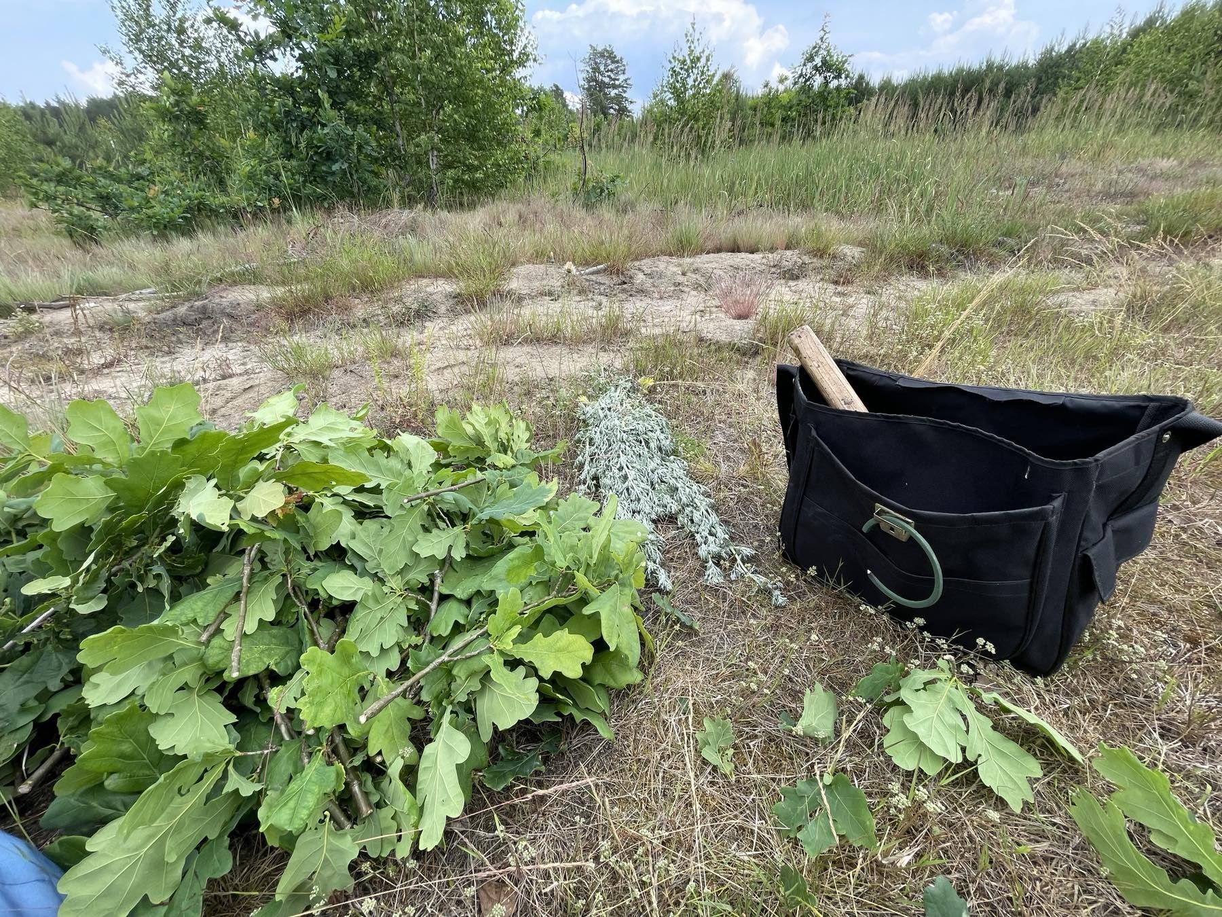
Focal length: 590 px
Ignore everything else; how wide is the wooden handle @ (x=824, y=369) (inches)? Leave out the unit. Answer: 1.2
How long do you think the green hose loop @ (x=922, y=547) is (inches)? Leave out the unit. Answer: 3.8
Can you estimate how wide the green hose loop @ (x=922, y=547) actually is (inches)? Leave out the unit. Answer: 2.5
From the camera's point of view, is the bag side pocket @ (x=903, y=566) or the wooden handle @ (x=824, y=369) farther away? Answer: wooden handle
What depth does the camera see the green hose loop @ (x=922, y=547) at (inches)? Leave out the unit. Answer: 20.8
